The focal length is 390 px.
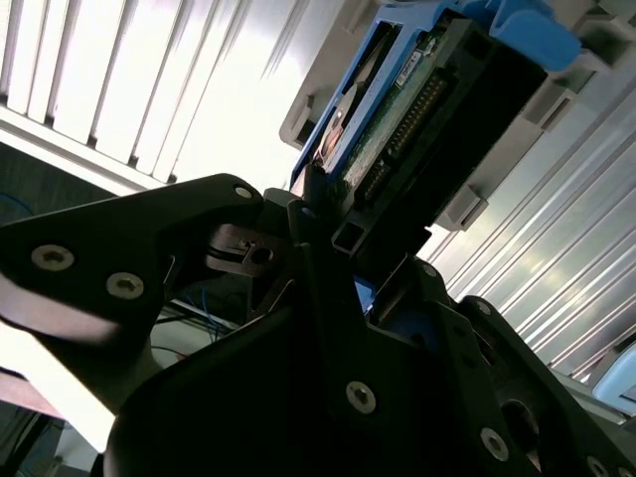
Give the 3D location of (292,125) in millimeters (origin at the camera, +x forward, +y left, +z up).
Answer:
(348, 22, 98)

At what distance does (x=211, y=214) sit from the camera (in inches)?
3.86

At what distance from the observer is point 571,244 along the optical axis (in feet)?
1.371

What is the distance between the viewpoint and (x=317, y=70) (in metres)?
0.327

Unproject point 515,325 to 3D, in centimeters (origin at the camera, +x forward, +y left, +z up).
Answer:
(47.5, -24.1, -10.9)

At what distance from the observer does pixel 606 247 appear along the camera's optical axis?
41.8cm

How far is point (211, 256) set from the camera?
106 mm

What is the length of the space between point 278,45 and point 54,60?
193 mm

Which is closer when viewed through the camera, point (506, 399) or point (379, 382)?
point (379, 382)

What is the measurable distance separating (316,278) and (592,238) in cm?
43.5

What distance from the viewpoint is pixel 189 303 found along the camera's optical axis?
124.3 cm

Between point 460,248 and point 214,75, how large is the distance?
0.980 feet

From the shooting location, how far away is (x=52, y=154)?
0.370 m

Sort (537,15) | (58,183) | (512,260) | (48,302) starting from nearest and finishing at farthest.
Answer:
(48,302) < (537,15) < (512,260) < (58,183)

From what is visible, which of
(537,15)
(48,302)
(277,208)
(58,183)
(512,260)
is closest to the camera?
(48,302)

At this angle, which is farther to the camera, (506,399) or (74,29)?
(74,29)

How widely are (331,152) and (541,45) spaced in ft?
0.298

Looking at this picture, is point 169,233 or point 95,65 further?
point 95,65

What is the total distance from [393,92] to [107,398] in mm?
112

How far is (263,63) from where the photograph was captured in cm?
33.1

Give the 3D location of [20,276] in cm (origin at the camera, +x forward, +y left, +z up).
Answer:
(6.3, 4.8, -0.7)

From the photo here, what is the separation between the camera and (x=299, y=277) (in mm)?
93

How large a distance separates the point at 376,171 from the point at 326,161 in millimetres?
59
